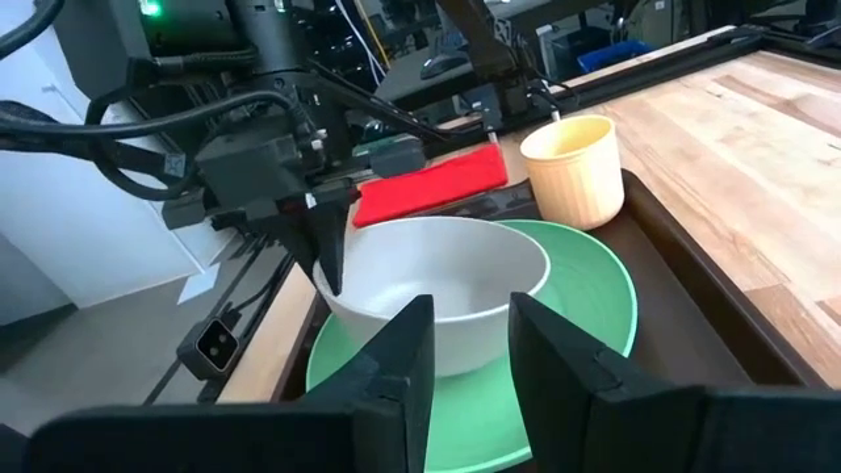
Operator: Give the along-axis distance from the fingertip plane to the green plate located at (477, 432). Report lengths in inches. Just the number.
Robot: 4.6
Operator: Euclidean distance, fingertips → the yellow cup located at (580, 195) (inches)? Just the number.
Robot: 12.4
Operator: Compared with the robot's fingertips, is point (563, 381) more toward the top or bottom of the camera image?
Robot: bottom
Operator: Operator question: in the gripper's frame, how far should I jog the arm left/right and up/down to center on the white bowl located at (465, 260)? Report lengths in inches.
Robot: 0.9 to the right, then 3.8 down
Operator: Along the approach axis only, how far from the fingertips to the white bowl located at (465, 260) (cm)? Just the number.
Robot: 24.9
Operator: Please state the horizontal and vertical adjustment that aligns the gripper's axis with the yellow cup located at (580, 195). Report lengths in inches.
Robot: 5.1 to the right, then 1.8 down
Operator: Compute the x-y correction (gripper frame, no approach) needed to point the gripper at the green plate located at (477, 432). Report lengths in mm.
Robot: 22 to the right, then 160 down
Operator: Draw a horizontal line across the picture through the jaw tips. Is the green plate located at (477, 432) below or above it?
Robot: below
